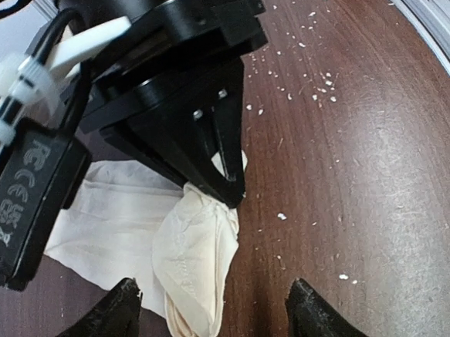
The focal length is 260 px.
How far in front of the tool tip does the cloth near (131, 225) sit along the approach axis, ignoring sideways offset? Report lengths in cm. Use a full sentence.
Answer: The approach depth from the fingertips to the cloth near (131, 225) is about 7.5 centimetres.
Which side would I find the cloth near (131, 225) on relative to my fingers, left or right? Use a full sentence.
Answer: The cloth near (131, 225) lies to the gripper's left.
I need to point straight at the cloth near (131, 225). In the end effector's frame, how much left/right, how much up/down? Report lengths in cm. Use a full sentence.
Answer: The alignment correction needed for the cloth near (131, 225) in the gripper's own frame is 5.7 centimetres left and 2.7 centimetres down.
